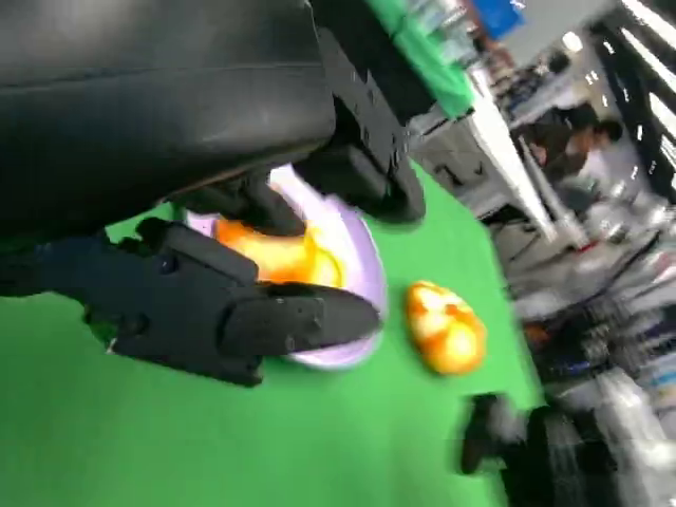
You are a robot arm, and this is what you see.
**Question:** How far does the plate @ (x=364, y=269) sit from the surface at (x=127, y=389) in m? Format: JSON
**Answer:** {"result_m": 0.22}

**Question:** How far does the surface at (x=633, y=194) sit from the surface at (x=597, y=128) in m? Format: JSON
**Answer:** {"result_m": 0.76}

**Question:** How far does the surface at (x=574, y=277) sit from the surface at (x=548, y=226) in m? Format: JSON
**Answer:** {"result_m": 1.14}

